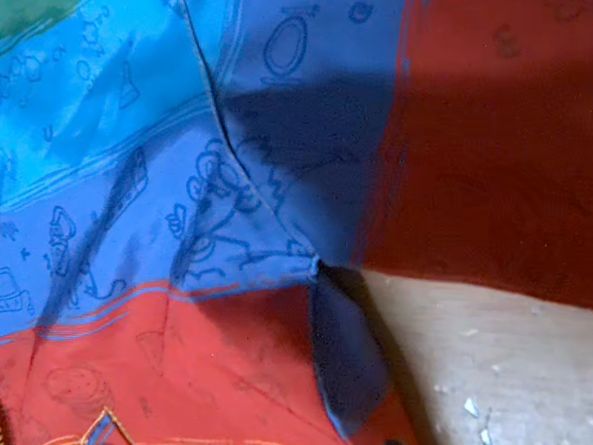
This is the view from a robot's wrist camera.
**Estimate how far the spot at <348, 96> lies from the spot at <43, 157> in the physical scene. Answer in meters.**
roughly 0.124 m

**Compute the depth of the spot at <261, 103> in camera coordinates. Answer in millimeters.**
Approximately 151 mm.

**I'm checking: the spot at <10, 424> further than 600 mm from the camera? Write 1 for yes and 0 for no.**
0

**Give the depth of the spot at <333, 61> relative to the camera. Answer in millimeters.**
It's roughly 144 mm from the lens.

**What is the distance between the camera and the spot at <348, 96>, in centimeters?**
It's about 14.3 cm away.

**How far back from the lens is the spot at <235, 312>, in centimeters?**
It's roughly 16.0 cm from the lens.

